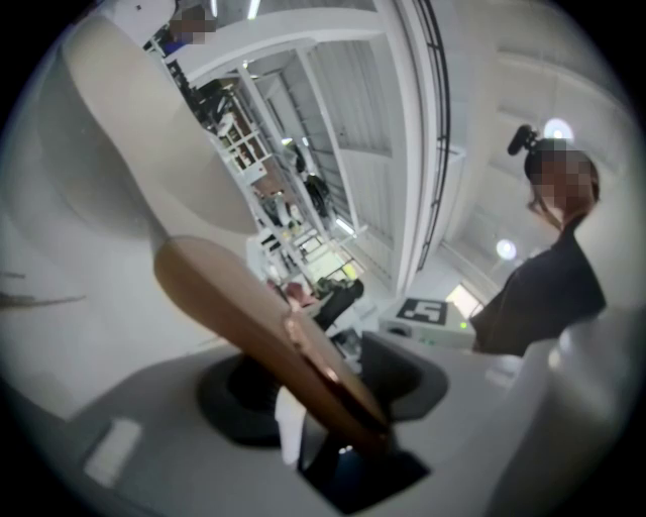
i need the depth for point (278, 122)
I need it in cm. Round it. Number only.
397

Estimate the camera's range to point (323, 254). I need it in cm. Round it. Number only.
182

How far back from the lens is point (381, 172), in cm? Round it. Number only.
222

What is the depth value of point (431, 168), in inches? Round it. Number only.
58

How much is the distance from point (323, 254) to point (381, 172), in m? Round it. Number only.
1.72

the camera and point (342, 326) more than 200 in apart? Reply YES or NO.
NO

